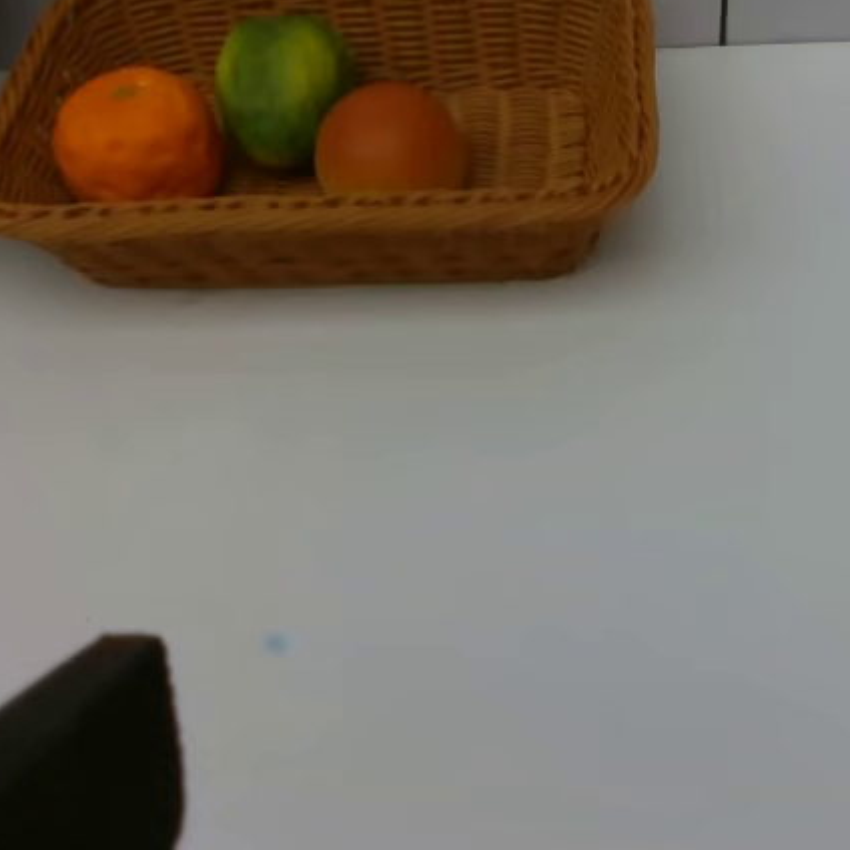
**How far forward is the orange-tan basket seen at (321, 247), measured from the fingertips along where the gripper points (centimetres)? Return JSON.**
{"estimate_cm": 38.9}

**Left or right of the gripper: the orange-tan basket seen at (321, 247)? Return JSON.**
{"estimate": "left"}

